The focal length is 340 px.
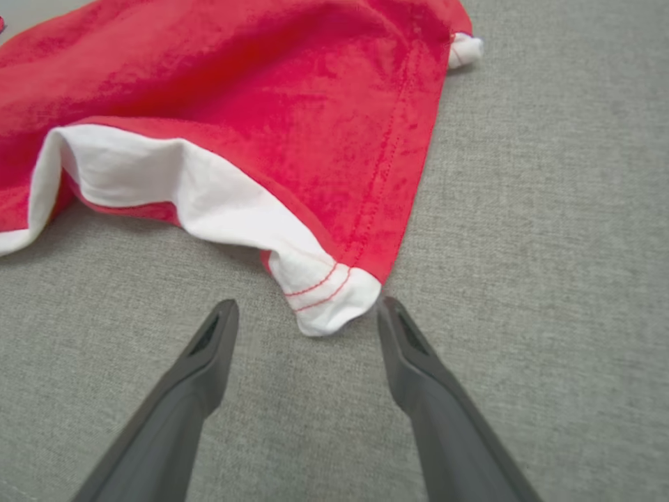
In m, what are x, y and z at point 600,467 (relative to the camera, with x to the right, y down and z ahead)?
(0.069, 0.056, 0.092)

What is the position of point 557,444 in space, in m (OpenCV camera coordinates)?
(0.059, 0.052, 0.095)

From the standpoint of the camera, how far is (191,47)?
139mm

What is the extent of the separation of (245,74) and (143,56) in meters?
0.044

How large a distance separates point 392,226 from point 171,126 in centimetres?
9.3

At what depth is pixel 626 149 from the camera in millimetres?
137

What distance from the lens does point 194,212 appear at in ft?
0.379

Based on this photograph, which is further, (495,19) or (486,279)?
(495,19)

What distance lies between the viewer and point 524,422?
0.324ft

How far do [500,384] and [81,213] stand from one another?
0.191m

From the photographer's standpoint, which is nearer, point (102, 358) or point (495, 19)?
point (102, 358)

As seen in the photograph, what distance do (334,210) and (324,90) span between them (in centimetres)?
5.5

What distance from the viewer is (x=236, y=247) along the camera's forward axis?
0.137m

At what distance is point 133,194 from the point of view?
0.124 m

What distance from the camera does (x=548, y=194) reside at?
5.15 inches

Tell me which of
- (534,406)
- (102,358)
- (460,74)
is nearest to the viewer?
(534,406)

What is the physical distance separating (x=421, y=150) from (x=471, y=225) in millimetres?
37

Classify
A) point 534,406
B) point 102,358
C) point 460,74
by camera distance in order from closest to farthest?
point 534,406, point 102,358, point 460,74

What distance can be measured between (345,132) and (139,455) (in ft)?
0.408

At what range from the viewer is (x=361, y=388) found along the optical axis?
0.108 m

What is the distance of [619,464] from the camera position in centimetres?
9.2

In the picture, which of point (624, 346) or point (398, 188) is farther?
point (398, 188)

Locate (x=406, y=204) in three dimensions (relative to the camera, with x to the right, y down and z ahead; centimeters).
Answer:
(2.7, -1.7, 13.3)
